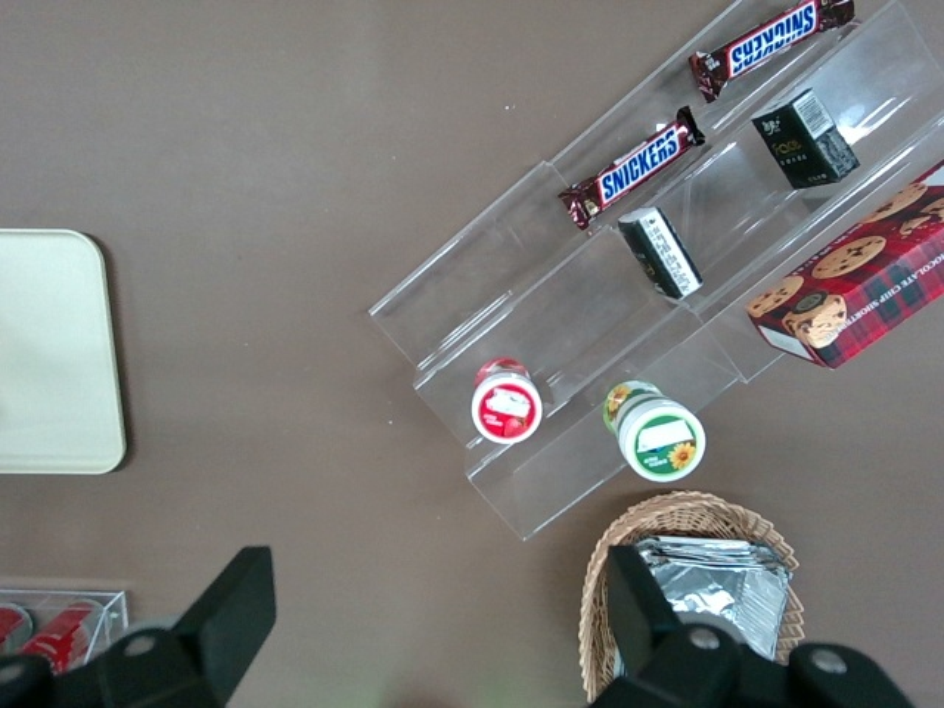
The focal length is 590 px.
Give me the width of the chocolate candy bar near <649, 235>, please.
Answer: About 1.4 inches
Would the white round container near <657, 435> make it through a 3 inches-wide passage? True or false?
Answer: True
